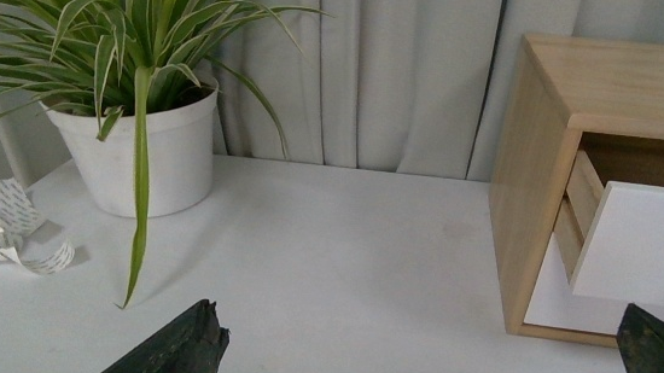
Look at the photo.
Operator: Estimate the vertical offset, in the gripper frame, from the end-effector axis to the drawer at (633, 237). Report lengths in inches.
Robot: The TCP, moving up or down in the gripper's own frame to center on the drawer at (633, 237), needs to go 3.0 in down.
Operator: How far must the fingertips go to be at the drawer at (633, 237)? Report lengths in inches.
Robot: The gap between the jaw tips and the drawer is about 9.1 in.
